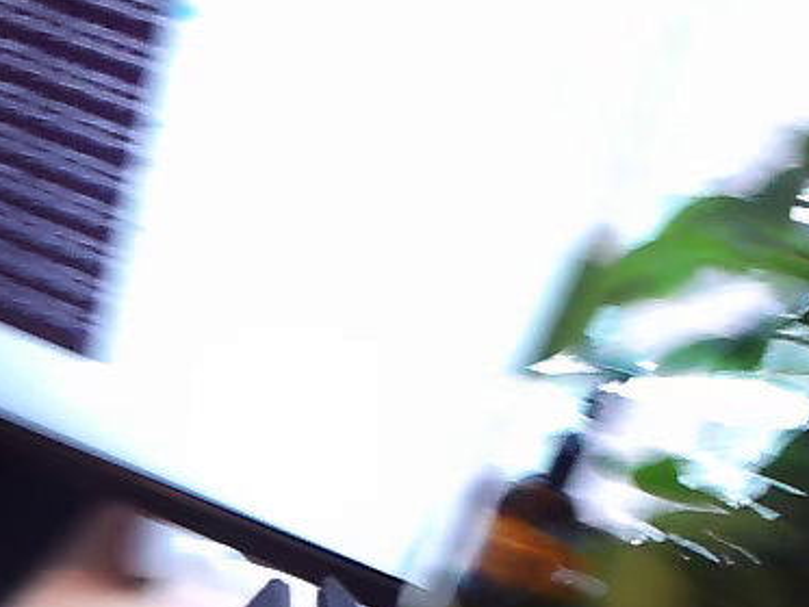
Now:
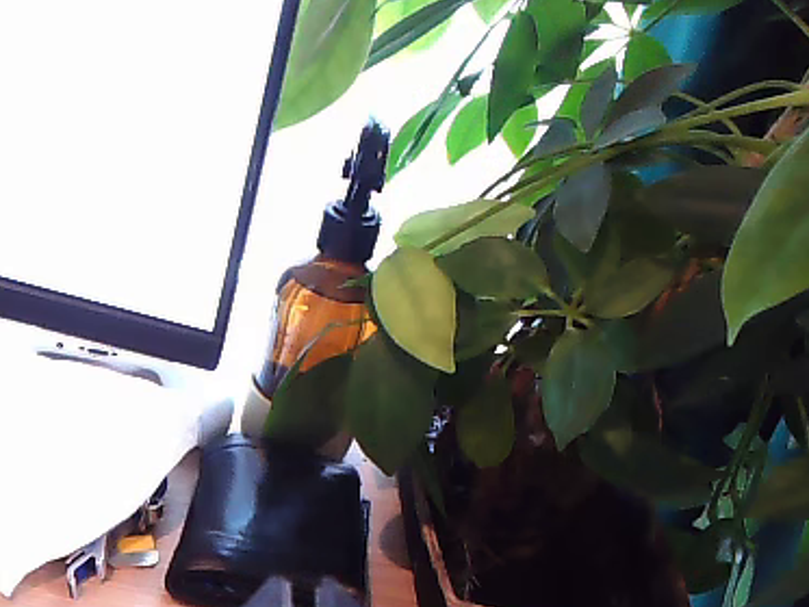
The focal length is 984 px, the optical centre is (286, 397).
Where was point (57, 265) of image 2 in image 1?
[254, 498]
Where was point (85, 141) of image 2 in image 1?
[299, 393]
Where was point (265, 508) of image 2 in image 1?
out of view
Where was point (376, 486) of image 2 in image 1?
out of view
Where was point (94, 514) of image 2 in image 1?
out of view
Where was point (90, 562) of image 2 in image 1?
out of view
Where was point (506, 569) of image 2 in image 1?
out of view
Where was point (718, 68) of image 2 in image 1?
out of view
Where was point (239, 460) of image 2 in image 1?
out of view
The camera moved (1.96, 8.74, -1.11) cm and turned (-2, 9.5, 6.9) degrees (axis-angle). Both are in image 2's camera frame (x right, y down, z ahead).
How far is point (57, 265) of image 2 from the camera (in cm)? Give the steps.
Same point in image 1: (254, 498)
Lens distortion: small
Without the rotation = (254, 498) rotated by (2, -9.5, -6.9) degrees = (100, 478)
Disparity in y = 478 - 265 = 213 px
Pixels from centre = 478 - 397 = 81 px
Depth = (focal length * move down - pixels from centre * move ahead) / disparity = (984 * 8.74 - 81 * (-1.11)) / 213 = (8600.16 - (-89.91)) / 213 = 8690.07 / 213 = 40.8 cm
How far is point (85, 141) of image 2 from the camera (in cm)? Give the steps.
Same point in image 1: (299, 393)
Lens distortion: small
Without the rotation = (299, 393) rotated by (2, -9.5, -6.9) degrees = (132, 367)
Disparity in y = 367 - 141 = 226 px
Pixels from centre = 367 - 397 = -30 px
Depth = (focal length * move down - pixels from centre * move ahead) / disparity = (984 * 8.74 - (-30) * (-1.11)) / 226 = (8600.16 - 33.3) / 226 = 8566.86 / 226 = 37.9 cm
